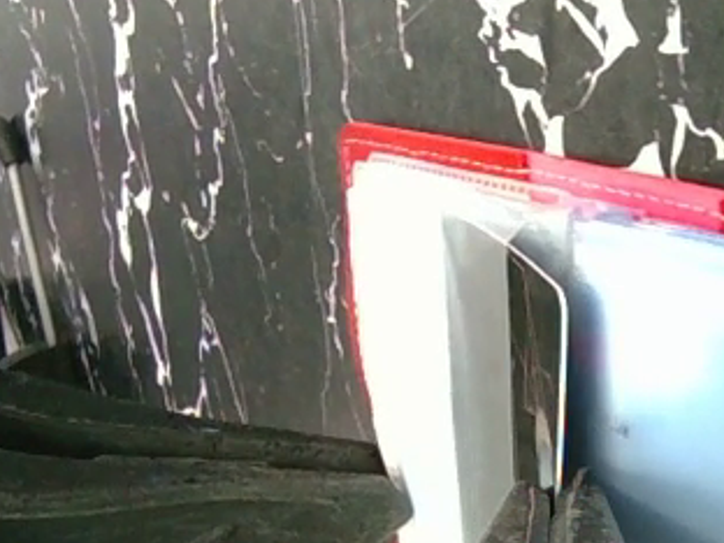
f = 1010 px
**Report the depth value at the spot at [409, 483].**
It's roughly 20.5 centimetres from the lens.

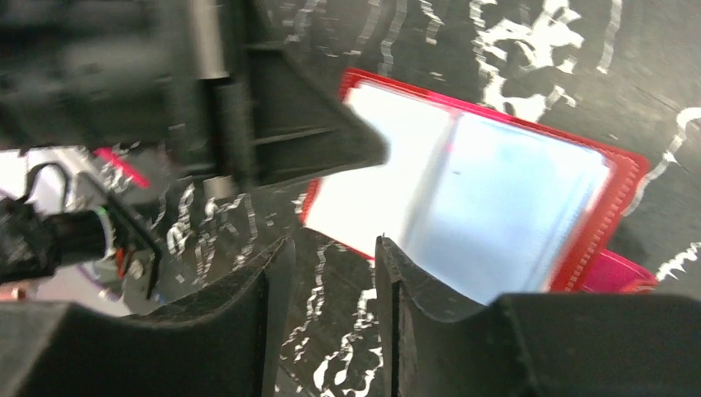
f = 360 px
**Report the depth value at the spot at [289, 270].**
It's roughly 13.4 centimetres from the lens.

